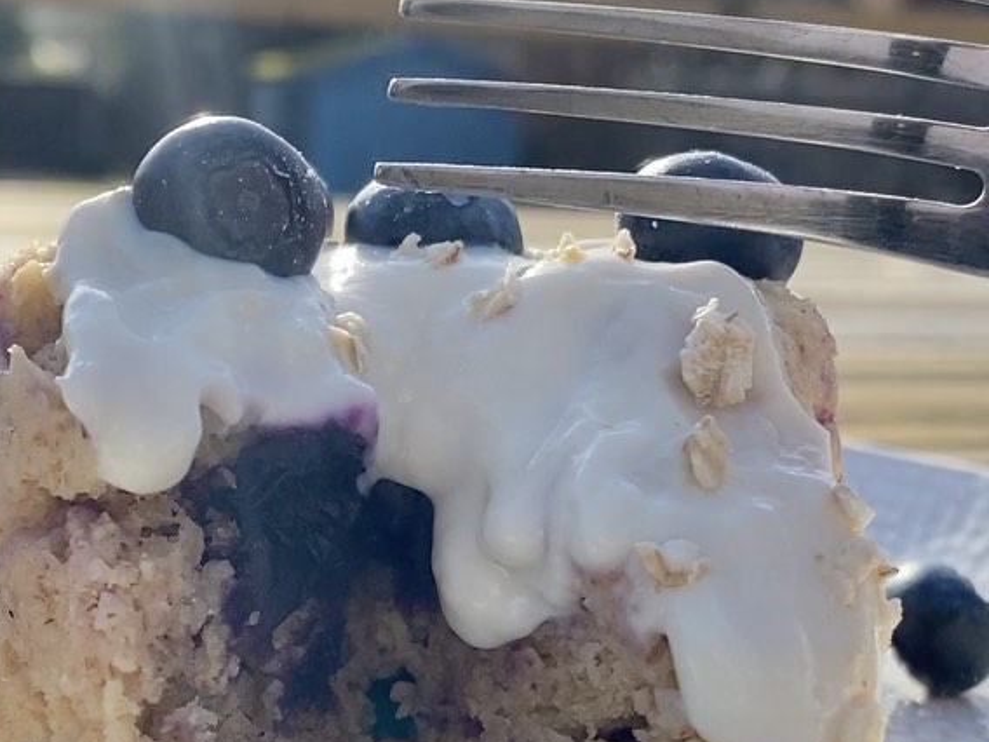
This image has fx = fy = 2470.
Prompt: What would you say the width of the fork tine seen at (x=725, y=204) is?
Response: I'd put it at 0.3 cm.

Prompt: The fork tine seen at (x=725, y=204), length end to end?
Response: It's 4.7 cm long.

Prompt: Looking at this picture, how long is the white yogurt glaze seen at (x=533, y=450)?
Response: Looks like 6.5 cm.

